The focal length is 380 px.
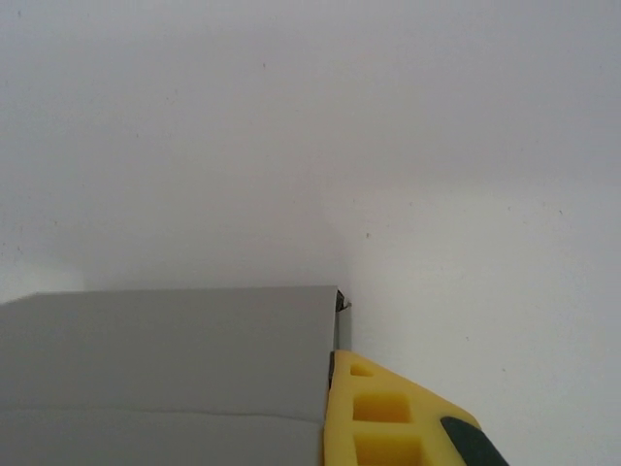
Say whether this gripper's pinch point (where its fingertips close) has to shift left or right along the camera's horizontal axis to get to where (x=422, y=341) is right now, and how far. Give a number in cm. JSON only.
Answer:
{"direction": "right", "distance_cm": 5.4}

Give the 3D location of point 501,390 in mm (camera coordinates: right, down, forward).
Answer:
(93, 78, 185)

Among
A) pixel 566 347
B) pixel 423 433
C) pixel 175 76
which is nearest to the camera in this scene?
pixel 423 433

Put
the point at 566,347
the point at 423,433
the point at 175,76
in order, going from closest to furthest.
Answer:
the point at 423,433, the point at 566,347, the point at 175,76

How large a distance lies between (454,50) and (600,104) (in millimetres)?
78

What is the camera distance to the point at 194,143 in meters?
0.209

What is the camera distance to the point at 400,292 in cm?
19.3

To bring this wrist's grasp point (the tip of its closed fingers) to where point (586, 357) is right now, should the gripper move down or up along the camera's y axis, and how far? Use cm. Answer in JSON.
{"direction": "down", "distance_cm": 2.5}

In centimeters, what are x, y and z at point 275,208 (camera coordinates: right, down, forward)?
(-2.0, -1.3, 20.2)

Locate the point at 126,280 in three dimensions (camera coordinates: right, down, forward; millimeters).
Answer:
(-102, 26, 207)

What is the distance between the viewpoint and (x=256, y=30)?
0.210 metres

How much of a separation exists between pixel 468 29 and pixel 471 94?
3.6 cm

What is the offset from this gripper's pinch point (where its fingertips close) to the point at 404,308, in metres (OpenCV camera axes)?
(0.045, 0.003, 0.099)

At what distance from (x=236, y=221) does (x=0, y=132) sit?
15.3 centimetres

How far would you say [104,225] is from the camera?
0.690 feet

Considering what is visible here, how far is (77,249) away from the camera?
21.1 centimetres

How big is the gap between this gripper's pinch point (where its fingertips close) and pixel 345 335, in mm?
103

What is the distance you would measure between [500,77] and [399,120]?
57mm

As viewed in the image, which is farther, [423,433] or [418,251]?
[418,251]

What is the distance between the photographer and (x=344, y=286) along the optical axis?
0.196 m

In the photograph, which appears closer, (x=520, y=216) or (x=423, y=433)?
(x=423, y=433)

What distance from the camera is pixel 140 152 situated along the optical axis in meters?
0.211

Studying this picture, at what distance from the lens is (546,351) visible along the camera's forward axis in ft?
0.605

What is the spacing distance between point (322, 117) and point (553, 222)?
0.424 feet

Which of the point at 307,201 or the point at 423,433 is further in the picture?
the point at 307,201

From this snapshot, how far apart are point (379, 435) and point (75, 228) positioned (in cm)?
21.2

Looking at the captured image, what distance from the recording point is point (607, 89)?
0.624 feet
